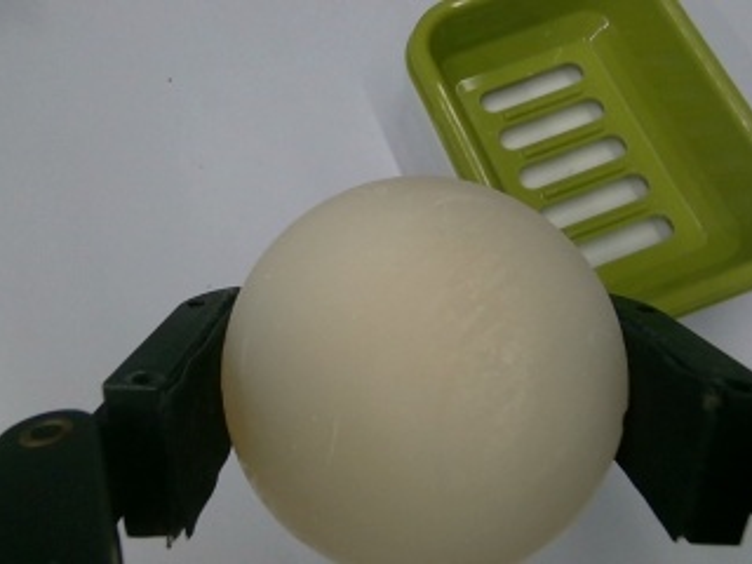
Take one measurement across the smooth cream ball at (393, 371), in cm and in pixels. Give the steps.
True span ≈ 6.1 cm
Edge pixels: (224, 371), (626, 371)
Apparent span = 626 − 224 = 402 px
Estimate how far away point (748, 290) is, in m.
0.151
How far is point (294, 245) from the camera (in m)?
0.078
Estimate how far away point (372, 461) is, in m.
0.067
